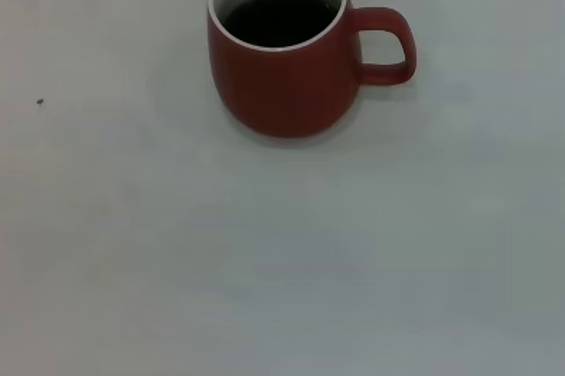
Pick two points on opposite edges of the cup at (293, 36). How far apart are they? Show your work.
True span ≈ 9.9 cm
Edge pixels: (215, 84), (351, 2)
Span in pixels = √((351 - 215)² + (84 - 2)²) = 159 px
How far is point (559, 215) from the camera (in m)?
0.54
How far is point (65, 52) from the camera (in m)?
0.59
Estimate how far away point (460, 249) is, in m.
0.52
